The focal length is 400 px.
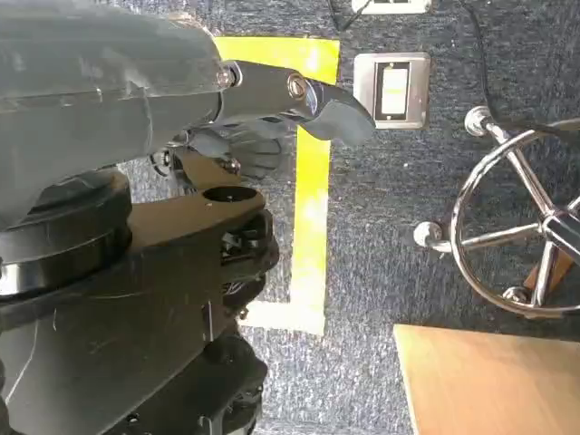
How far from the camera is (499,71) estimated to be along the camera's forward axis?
46.6cm

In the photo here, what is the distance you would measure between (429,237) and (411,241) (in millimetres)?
25

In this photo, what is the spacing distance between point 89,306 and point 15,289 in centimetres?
2.8

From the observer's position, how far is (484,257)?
52.3 centimetres

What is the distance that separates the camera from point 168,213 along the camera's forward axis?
0.231m

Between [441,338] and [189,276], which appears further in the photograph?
[441,338]

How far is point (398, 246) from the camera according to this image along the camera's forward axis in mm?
530

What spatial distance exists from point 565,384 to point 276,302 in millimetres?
357

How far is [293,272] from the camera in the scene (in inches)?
21.66

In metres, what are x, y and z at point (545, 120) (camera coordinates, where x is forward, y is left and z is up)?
(0.477, -0.303, 0.115)

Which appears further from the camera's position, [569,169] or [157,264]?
[569,169]

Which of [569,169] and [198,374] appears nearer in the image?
[198,374]

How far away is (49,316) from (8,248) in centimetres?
3.0

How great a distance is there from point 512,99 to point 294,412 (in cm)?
52.5

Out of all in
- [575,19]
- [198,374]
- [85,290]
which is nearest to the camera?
[85,290]

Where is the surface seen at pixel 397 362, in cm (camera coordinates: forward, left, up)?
(56.8, -15.4, -20.8)

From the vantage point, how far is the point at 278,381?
23.29 inches

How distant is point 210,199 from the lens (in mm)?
265

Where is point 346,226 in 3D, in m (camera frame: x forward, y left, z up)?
(0.528, -0.075, -0.012)

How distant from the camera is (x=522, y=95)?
471 millimetres

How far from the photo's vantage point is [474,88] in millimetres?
473

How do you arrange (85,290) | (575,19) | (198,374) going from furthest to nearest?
(575,19), (198,374), (85,290)

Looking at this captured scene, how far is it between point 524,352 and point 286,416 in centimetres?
34.5
